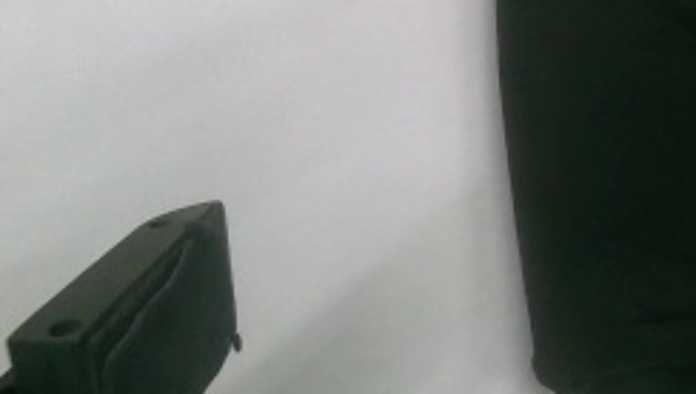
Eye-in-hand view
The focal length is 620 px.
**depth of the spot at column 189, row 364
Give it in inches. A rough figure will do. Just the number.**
3

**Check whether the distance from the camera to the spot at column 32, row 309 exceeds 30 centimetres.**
No.

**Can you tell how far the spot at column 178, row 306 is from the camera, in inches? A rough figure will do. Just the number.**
3

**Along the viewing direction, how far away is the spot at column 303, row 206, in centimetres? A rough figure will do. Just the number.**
16

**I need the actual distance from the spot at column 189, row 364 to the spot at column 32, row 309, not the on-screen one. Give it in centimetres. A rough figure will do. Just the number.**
7

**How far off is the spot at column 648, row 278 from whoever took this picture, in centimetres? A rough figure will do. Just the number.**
16

